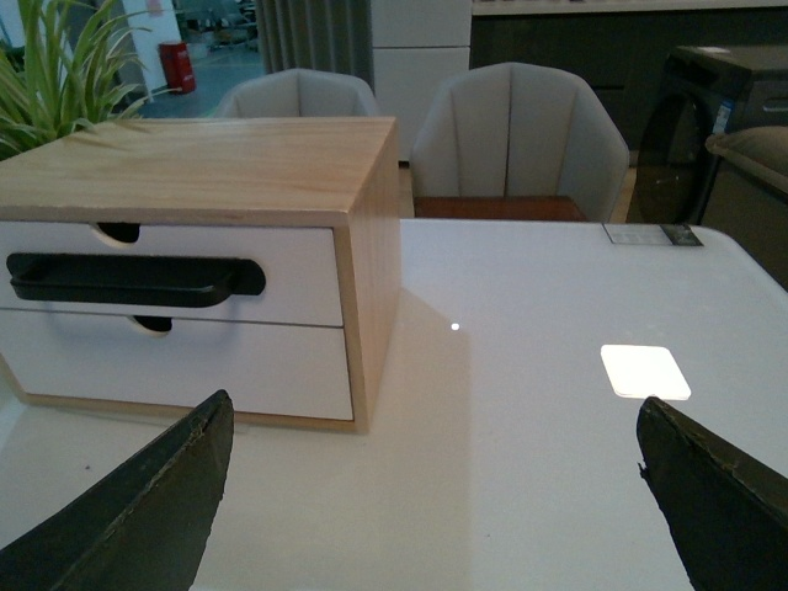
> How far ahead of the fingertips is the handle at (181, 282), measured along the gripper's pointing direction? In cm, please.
Around 21.8 centimeters forward.
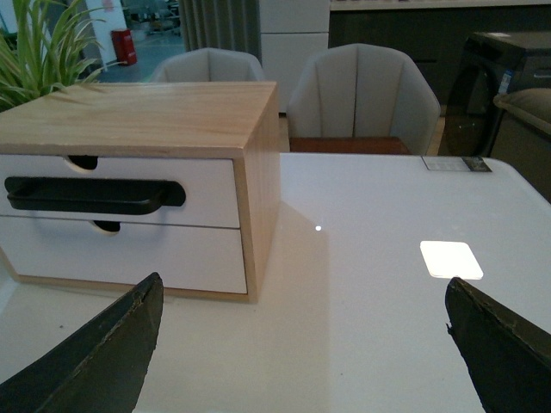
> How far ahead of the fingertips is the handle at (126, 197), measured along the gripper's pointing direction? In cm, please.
Around 21.7 centimeters forward.
